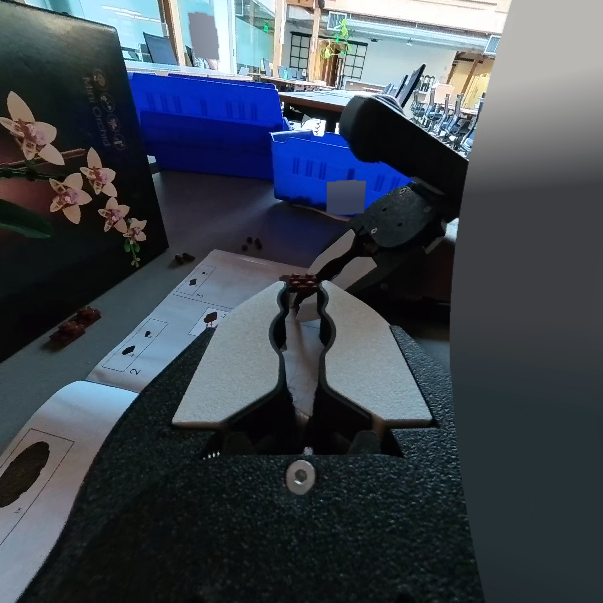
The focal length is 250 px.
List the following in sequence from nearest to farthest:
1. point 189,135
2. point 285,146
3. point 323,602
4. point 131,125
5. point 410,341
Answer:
point 323,602, point 410,341, point 131,125, point 285,146, point 189,135

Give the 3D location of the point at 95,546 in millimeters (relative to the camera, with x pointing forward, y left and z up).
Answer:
(42, 34, -40)

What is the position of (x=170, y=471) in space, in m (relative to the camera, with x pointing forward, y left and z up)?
(0.054, 0.028, -0.037)

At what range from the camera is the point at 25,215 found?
0.168 meters

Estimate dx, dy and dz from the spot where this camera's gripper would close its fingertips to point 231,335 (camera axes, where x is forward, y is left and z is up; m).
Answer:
(-0.053, 0.025, -0.021)

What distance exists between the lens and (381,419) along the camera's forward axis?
64mm

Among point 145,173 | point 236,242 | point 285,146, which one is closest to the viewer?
point 145,173

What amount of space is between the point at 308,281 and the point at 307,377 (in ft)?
0.294

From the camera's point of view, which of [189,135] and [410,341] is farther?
[189,135]

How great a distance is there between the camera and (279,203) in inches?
18.69

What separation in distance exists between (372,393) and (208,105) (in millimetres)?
587

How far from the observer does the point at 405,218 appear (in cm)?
19.6

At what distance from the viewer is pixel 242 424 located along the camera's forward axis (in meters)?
0.065

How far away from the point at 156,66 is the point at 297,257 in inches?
129.91

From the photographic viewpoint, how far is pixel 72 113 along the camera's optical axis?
0.178 metres

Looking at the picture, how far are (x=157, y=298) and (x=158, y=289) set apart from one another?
0.014 metres

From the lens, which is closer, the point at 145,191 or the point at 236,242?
the point at 145,191

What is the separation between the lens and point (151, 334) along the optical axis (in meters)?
0.214

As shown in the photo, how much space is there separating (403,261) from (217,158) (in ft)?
1.655

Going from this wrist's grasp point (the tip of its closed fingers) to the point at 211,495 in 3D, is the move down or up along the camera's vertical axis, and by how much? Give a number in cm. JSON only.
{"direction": "down", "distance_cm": 4.5}

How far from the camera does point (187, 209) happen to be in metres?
0.407

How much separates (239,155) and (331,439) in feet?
1.824

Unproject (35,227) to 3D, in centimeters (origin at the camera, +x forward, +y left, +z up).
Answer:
(17.6, 18.5, 5.2)

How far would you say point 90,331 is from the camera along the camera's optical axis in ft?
0.686

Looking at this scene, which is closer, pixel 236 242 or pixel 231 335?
pixel 231 335

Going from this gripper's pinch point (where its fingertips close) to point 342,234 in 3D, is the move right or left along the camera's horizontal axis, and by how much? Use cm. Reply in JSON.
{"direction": "right", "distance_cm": 4.0}

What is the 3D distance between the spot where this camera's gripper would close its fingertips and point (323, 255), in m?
0.116
